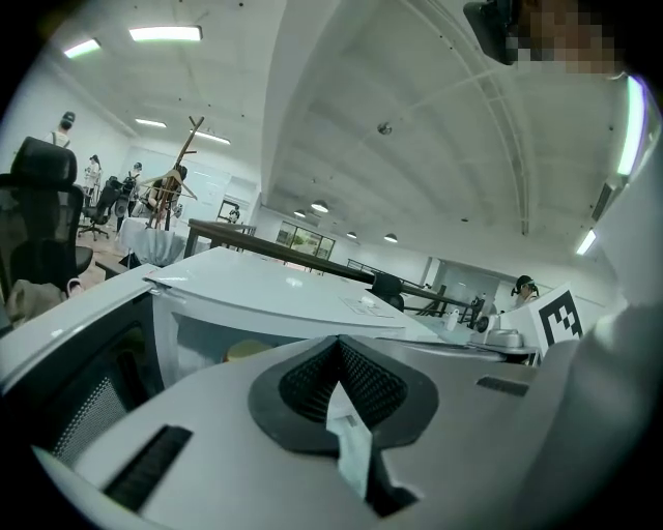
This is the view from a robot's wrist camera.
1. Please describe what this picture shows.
A wide-angle view from a gripper shows a bright, white-walled room with white surfaces in the foreground, black office chairs and a wooden coat stand on the left, and several people in the background.
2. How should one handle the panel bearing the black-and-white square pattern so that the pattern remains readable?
Hold it by its edges and avoid covering, bending or smudging the printed pattern.
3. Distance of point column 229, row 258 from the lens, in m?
0.28 metres.
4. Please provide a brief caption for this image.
Fisheye gripper view of a bright indoor workspace
